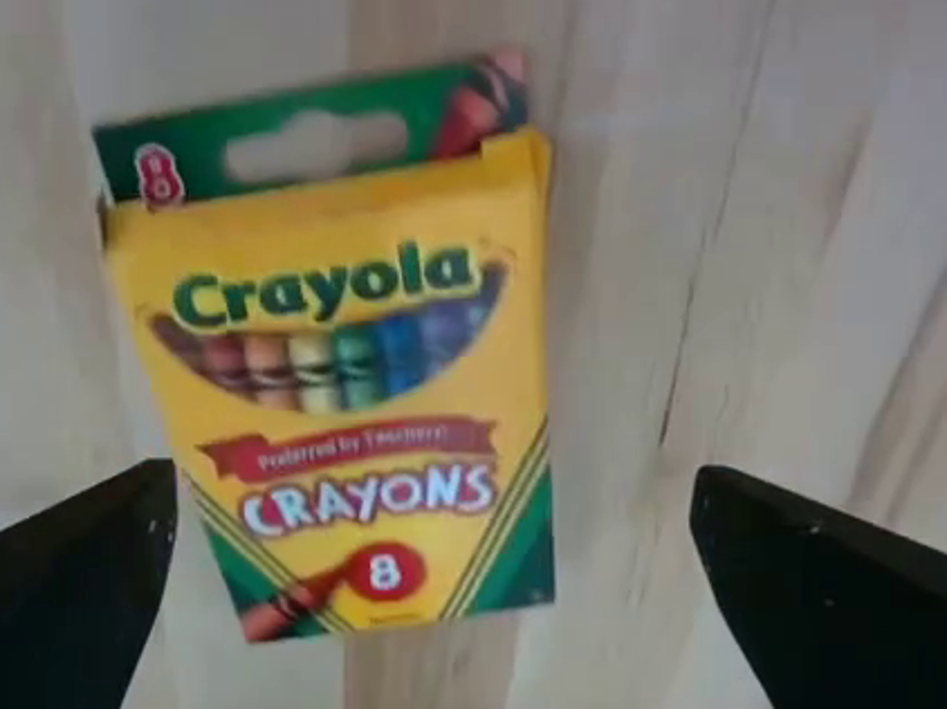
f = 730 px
planar gripper move to the yellow-and-green crayon box at (337,344) (cm) ... left by 1.6, up by 1.5
the yellow-and-green crayon box at (337,344) distance along gripper axis (cm) ... 2.5
